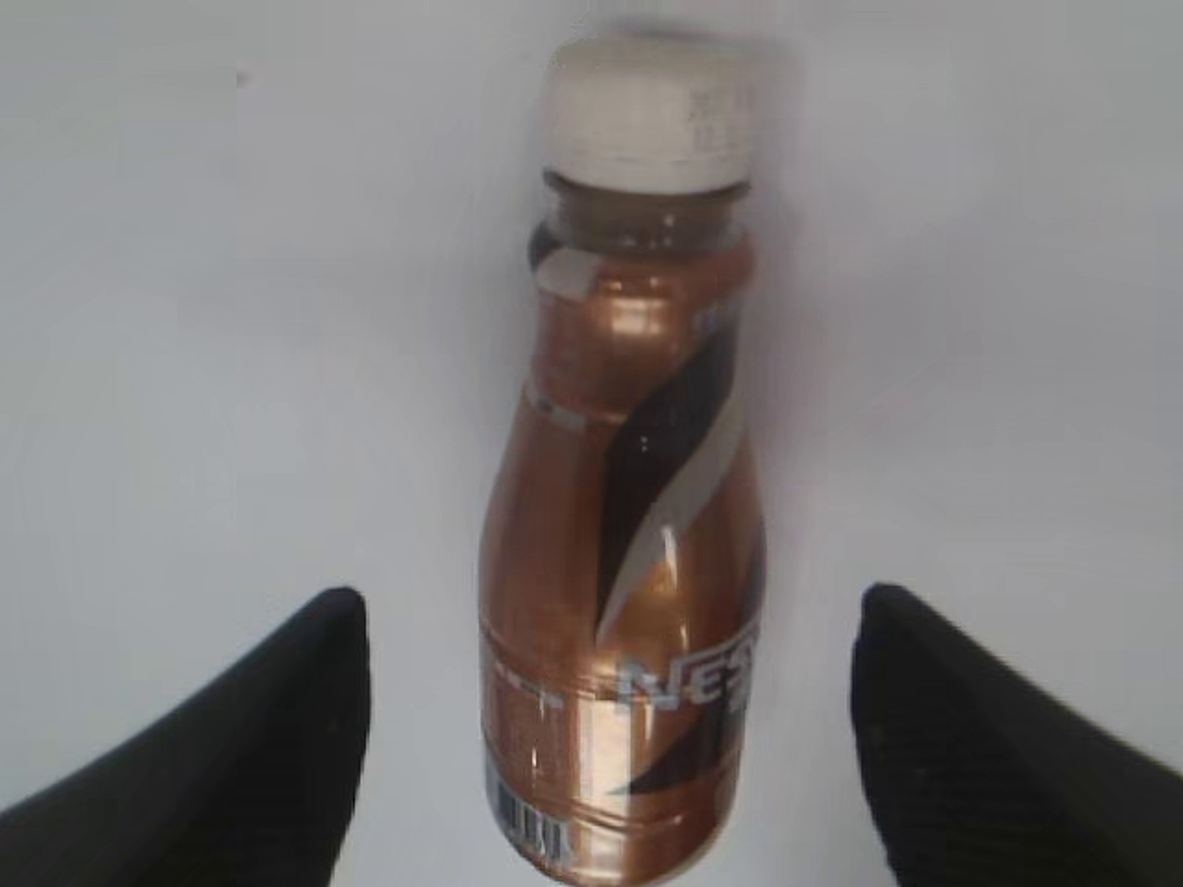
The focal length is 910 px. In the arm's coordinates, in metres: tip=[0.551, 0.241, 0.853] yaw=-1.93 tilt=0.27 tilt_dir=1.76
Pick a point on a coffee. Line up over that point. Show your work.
Coffee: at (629, 536)
Spot straight below the gripper: (658, 503)
Gap right in the picture ≈ -0.005 m
Gap up in the picture ≈ -0.006 m
Picture right, in the arm's axes = (cos(yaw), sin(yaw)) = (cos(-1.93), sin(-1.93)) = (-0.352, -0.936)
Picture up, in the arm's axes = (-sin(yaw), cos(yaw)) = (0.936, -0.352)
Move = gap right × picture right + gap up × picture up = -0.005 × (-0.352, -0.936) + (-0.006) × (0.936, -0.352) = (-0.004, 0.007) m
Target = tip + move = (0.551, 0.241) + (-0.004, 0.007) = (0.547, 0.248) m
Distance to move = √((-0.004)² + 0.007²) = 0.008 m
Lined up before moving (within 0.02 m)? 0.008 < 0.02, so yes
